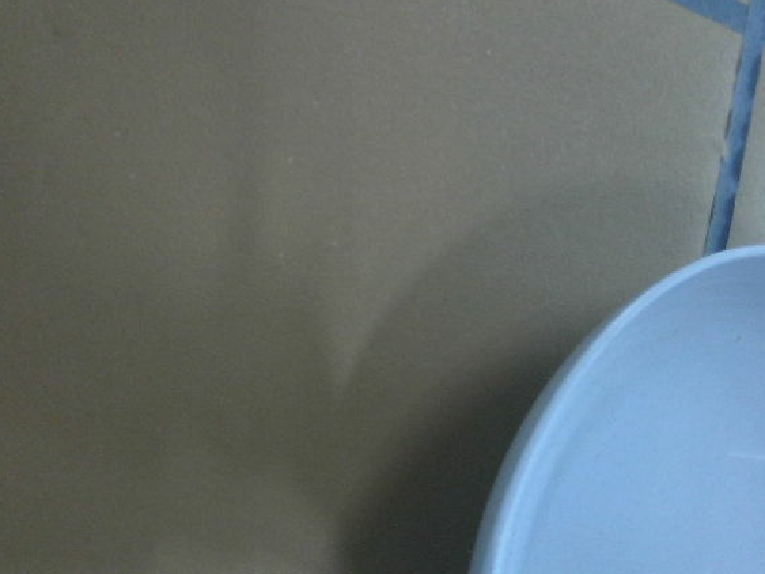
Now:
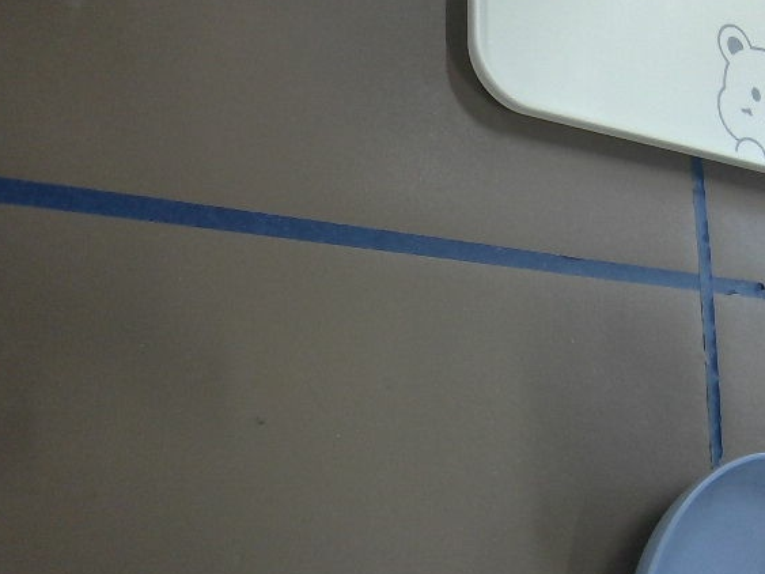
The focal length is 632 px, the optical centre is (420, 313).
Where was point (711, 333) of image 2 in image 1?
[743, 113]
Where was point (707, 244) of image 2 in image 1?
out of view
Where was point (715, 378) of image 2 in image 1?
[732, 188]
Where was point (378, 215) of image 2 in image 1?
out of view
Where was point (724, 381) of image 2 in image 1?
[746, 196]
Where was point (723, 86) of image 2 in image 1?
out of view
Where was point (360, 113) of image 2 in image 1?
out of view
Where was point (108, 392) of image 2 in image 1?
out of view
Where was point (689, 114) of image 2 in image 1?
out of view
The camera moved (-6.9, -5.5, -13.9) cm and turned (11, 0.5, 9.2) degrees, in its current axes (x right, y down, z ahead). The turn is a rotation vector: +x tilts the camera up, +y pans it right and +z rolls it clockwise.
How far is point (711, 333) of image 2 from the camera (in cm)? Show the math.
Same point in image 1: (743, 113)
Lens distortion: small
With the camera's turn undone = (743, 113) rotated by (-11, -0.5, -9.2) degrees = (696, 195)
Parallax in y = 195 − 333 = -138 px
Pixels from centre = 195 − 313 = -118 px
Depth = (focal length × move down − pixels from centre × move ahead) ÷ parallax = (632 × (-5.5) − (-118) × (-13.9)) ÷ (-138) = (-3476 − 1640.2) ÷ (-138) = -5116.2 ÷ (-138) = 37.1 cm
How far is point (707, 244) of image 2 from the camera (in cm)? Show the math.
Same point in image 1: out of view, so can't triangulate
Depth ≈ 37.6 cm
